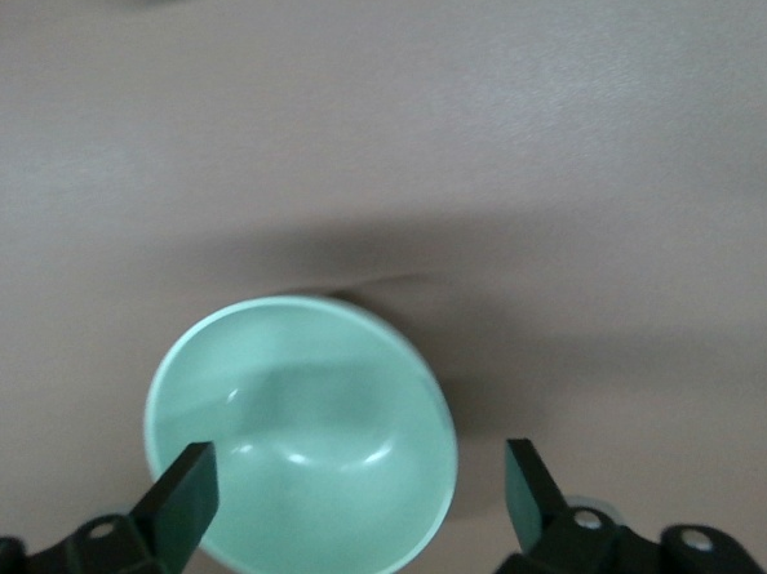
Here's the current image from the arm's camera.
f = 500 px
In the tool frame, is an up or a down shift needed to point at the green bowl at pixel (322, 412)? Down
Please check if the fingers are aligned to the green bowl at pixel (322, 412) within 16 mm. No
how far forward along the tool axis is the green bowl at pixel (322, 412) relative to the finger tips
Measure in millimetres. 94 mm
